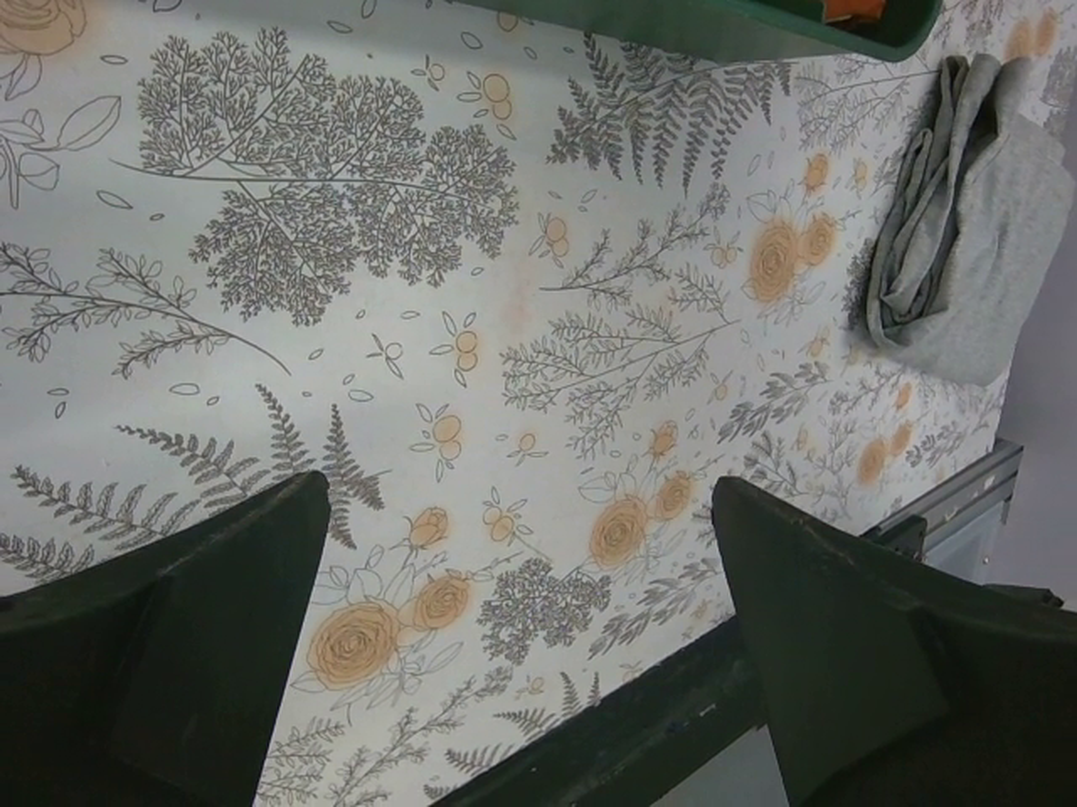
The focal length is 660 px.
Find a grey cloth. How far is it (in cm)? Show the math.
Position in the image: (973, 226)
Edges: (927, 370), (1027, 60)
Span in pixels = √((1027 - 927)² + (370 - 60)²) = 326 px
Actual span ≈ 19.9 cm
Depth = focal length × actual span / span in pixels = 660 × 19.9 / 326 = 40.3 cm
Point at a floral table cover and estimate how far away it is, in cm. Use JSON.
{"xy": [507, 273], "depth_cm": 26.9}
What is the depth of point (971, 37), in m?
0.418
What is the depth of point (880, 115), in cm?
38.5
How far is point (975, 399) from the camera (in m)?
0.582
